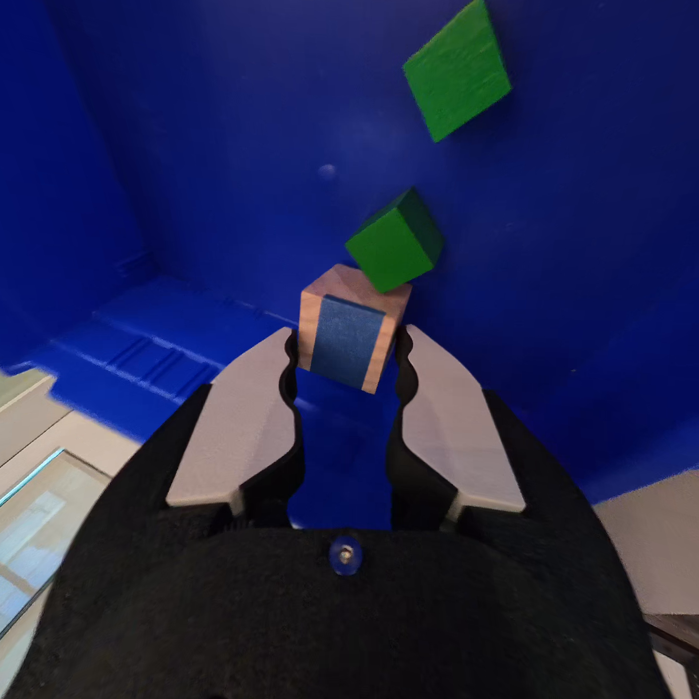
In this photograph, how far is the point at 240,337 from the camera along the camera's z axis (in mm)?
182

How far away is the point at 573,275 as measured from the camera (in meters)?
0.11

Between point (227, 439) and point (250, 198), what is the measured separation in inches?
4.78

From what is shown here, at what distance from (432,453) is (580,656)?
37 millimetres

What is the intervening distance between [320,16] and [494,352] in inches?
5.72

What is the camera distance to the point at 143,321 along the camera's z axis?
0.18 meters

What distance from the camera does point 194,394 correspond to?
87mm

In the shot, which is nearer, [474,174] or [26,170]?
[474,174]

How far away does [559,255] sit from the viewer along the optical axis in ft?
0.36

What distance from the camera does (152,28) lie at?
11.2 centimetres

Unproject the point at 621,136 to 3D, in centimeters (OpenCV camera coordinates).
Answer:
(7.8, -6.1, 8.4)

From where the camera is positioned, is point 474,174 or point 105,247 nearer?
point 474,174

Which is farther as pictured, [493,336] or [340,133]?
[493,336]

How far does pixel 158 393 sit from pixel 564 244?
0.20 metres

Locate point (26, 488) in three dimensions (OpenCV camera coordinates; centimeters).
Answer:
(-243.4, 105.0, 221.1)

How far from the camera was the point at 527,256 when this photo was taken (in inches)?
4.49

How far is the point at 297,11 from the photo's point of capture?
93mm

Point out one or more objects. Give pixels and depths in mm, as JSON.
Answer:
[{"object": "grey table", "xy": [658, 548], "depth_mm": 204}, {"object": "green cube", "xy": [393, 245], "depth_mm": 105}, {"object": "blue bin", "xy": [189, 151], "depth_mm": 140}]
